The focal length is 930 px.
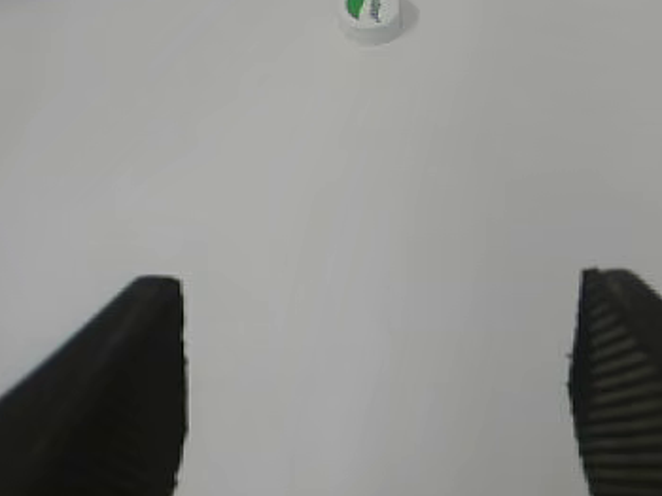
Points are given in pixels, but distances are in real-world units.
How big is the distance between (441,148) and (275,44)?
10.0cm

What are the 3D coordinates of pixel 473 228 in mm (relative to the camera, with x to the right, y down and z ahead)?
(61, -8, 394)

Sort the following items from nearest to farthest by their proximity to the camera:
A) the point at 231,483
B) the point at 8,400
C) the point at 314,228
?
1. the point at 8,400
2. the point at 231,483
3. the point at 314,228

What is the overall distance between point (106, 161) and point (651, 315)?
0.345 meters

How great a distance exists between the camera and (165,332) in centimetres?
10.9

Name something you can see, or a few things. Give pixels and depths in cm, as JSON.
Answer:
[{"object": "low cap", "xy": [373, 16], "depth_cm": 44.2}]

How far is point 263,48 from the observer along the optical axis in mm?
447

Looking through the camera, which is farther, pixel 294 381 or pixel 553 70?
pixel 553 70

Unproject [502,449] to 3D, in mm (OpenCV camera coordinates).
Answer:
(63, 74, 349)

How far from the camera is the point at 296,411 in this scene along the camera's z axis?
35.8 centimetres

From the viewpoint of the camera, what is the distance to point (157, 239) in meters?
0.396

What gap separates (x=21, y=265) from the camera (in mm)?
392

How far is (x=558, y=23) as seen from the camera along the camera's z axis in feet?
1.477

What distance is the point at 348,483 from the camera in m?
0.345

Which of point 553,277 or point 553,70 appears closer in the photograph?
point 553,277

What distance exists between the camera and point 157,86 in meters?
0.437

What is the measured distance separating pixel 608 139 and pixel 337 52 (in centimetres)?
13.5

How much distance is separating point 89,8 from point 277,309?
0.633ft
